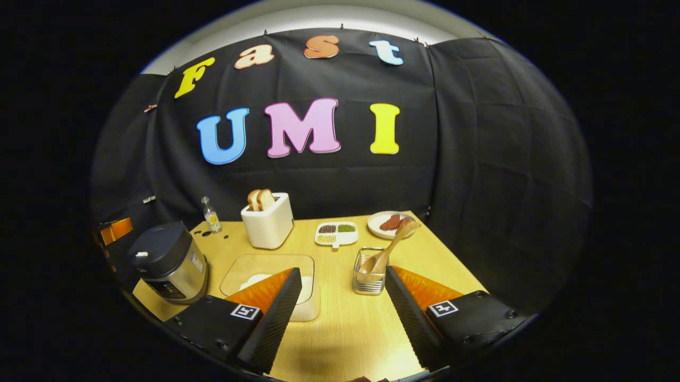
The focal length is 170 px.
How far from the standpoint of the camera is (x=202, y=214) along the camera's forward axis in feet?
2.394

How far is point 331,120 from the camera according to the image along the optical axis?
743 millimetres

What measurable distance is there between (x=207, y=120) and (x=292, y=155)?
553 mm

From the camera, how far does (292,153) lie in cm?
76.0

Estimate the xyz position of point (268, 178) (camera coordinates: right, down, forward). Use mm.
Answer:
(-354, -95, 773)

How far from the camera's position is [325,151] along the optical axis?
30.82 inches

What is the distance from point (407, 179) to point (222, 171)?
3.281 ft

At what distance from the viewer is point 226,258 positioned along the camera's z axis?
1.580 feet

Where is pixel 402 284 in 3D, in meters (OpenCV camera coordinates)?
(0.044, 0.072, 0.100)

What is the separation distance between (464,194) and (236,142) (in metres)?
1.223

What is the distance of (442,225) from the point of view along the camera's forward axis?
2.935ft

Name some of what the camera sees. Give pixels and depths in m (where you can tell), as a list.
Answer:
- white toaster [268,220]: 0.505 m
- plate [375,222]: 0.685 m
- wooden table [340,329]
- small bottle [211,215]: 0.603 m
- wooden spoon [390,246]: 0.366 m
- rice cooker [169,262]

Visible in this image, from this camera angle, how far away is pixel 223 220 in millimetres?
788

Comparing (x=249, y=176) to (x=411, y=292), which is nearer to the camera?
(x=411, y=292)

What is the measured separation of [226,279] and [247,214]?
0.268 meters

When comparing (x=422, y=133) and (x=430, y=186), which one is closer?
(x=422, y=133)

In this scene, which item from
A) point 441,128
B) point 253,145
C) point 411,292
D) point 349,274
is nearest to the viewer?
point 411,292

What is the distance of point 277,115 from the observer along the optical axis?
26.85 inches
